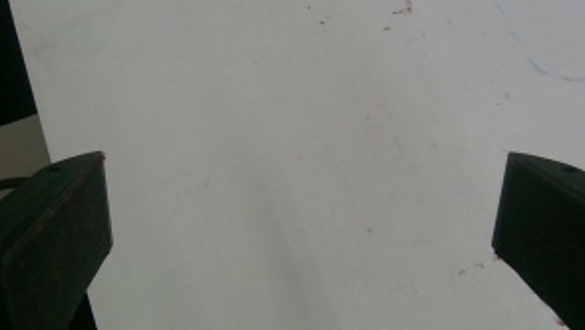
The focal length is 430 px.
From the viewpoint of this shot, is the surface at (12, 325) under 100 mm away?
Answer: yes
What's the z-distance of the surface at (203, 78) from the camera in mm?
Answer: approx. 268 mm
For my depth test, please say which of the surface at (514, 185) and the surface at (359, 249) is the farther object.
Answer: the surface at (359, 249)
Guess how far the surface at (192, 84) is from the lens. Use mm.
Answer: approx. 267 mm
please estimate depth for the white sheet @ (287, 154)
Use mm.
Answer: approx. 264 mm
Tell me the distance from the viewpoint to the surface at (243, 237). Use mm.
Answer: approx. 256 mm
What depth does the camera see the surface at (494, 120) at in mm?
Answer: approx. 277 mm
